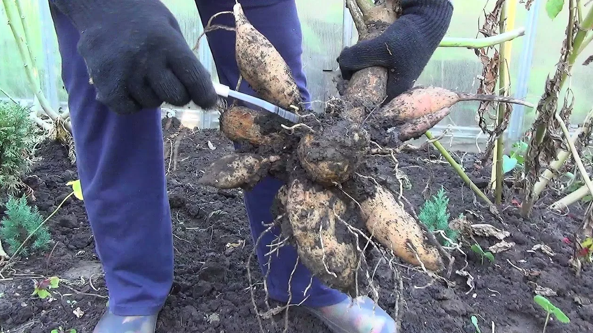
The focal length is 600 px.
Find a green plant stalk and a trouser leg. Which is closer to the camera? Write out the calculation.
Green plant stalk: pixel (571, 59), depth ≈ 133.0 cm
Trouser leg: pixel (119, 189), depth ≈ 103.7 cm
Compare the depths: 103.7 < 133.0
Closer: trouser leg
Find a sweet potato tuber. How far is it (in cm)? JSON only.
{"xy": [430, 103], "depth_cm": 97.1}
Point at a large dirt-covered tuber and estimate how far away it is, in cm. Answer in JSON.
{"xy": [321, 234], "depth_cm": 92.4}
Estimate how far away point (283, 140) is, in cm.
96.9
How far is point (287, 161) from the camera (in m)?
0.97
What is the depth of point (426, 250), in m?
0.93
